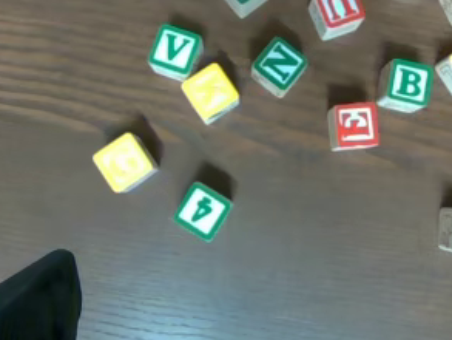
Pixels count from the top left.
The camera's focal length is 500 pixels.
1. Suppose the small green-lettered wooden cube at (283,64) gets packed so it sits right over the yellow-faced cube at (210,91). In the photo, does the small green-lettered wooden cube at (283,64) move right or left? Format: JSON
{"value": "left"}
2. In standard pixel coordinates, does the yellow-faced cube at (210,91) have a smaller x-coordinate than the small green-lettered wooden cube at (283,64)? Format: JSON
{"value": "yes"}
